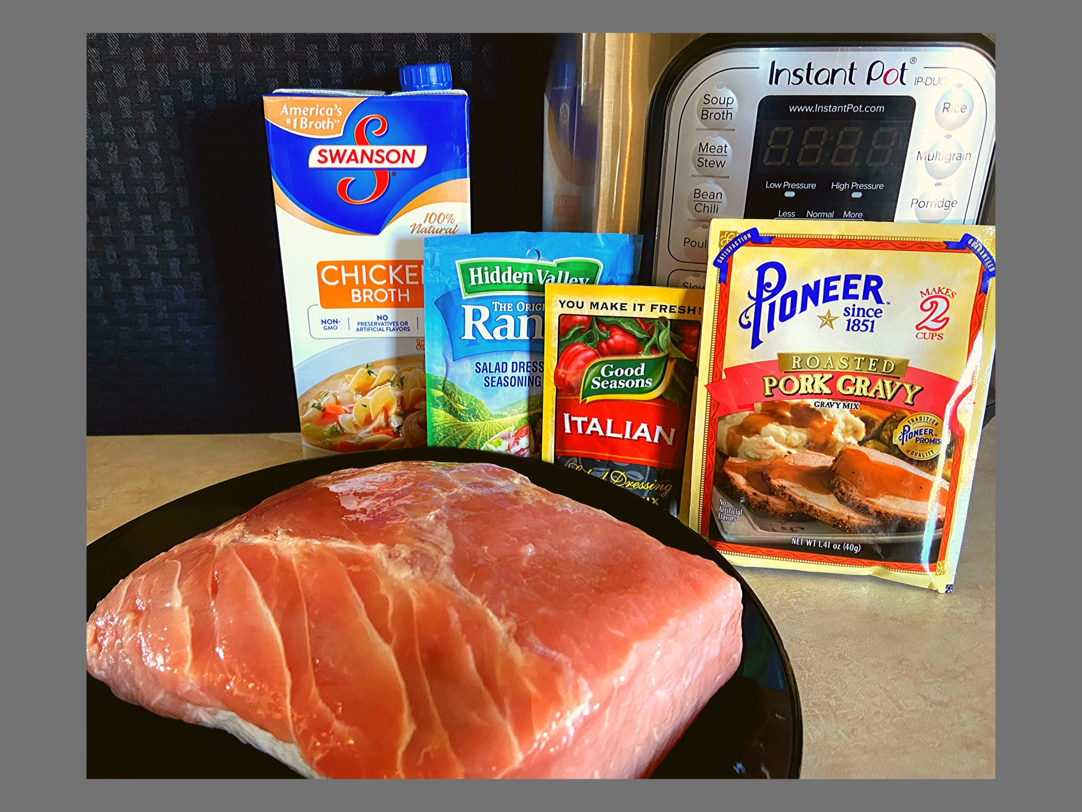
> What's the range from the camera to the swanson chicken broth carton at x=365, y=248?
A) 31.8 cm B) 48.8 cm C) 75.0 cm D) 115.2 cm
B)
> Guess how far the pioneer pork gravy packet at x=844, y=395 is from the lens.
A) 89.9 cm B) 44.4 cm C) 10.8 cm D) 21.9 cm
B)
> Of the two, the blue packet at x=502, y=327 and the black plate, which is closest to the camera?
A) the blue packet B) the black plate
B)
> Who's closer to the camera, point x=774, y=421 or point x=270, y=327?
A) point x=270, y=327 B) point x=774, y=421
B)
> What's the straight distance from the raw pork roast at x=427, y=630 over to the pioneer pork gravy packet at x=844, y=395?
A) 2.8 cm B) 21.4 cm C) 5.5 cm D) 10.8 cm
B)
